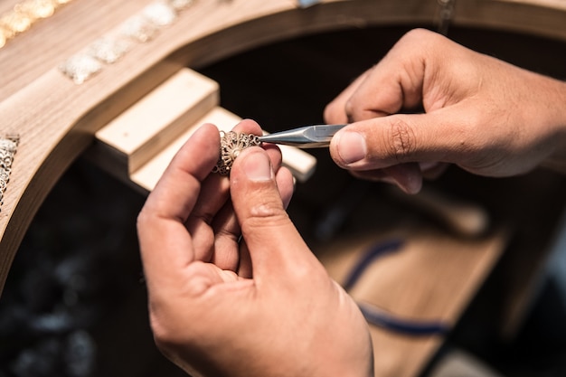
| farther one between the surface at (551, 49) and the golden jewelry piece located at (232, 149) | the surface at (551, 49) |
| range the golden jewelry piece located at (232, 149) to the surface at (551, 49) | 11 in |
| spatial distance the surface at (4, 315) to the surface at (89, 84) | 8 in |
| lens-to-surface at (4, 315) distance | 21 in |
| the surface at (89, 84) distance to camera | 17 in |
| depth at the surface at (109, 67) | 17 in |
